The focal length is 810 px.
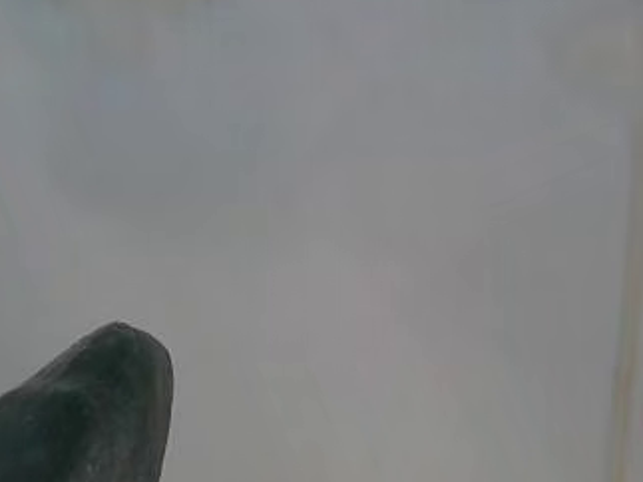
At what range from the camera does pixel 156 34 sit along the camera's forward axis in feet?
1.214

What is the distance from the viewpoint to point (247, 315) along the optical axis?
401mm

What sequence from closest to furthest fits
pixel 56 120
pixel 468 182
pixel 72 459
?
pixel 72 459
pixel 468 182
pixel 56 120

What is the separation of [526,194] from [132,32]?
0.190m

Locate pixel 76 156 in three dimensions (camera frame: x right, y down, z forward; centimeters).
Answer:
(-12.3, -4.1, 41.7)

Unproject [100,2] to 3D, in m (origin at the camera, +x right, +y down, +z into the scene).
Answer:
(-0.099, -0.105, 0.378)

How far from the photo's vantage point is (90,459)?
7.0 centimetres

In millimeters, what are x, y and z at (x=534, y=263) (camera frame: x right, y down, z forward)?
(86, 10, 324)

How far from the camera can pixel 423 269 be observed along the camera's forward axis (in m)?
0.348

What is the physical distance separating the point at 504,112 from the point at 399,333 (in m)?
0.112

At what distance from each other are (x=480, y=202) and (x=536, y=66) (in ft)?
0.187

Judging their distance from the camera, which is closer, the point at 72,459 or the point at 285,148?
the point at 72,459

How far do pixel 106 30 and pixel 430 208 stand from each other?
0.170 m

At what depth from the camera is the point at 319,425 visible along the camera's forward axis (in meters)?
0.404

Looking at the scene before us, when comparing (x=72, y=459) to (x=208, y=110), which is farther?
(x=208, y=110)

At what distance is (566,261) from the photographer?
317mm

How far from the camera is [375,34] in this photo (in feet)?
1.054

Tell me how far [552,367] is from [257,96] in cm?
17.1

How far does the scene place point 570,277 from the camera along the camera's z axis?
0.319 m

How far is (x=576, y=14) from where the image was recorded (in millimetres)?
284

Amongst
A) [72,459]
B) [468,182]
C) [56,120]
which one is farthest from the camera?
[56,120]

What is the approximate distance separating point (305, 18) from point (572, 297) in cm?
15.5
